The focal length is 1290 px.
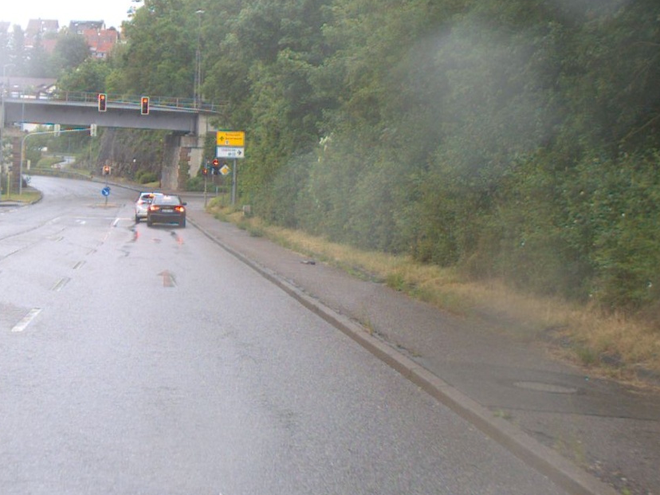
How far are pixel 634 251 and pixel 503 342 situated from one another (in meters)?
2.23

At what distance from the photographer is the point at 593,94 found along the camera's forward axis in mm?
17972

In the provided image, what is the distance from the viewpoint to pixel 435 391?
1045 cm

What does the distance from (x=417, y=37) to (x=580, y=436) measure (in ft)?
82.2

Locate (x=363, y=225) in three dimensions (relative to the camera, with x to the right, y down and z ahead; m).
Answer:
(0.81, -0.54, 32.68)

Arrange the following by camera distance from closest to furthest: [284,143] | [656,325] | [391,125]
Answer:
1. [656,325]
2. [391,125]
3. [284,143]

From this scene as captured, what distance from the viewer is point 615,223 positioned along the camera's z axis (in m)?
15.8

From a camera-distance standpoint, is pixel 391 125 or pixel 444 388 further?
pixel 391 125

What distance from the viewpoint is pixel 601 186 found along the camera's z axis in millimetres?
16570

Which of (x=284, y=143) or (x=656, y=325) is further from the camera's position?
(x=284, y=143)

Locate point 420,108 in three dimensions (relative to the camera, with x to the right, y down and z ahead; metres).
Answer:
(2.30, -3.41, 33.31)

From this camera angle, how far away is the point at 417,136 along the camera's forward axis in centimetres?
2937

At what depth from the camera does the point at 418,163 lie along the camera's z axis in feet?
94.8

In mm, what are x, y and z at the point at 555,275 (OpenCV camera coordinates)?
(3017, 352, 17858)

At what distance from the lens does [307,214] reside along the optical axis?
46121mm

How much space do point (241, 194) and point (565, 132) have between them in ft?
195

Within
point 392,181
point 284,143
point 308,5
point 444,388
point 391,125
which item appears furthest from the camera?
point 284,143

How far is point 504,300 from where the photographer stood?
17.9 meters

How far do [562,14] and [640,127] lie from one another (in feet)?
8.14

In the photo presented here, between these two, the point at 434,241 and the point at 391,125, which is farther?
the point at 391,125

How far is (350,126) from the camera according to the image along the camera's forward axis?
36.0m

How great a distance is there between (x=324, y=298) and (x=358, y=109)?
1998cm

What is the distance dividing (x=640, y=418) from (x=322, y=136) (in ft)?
110
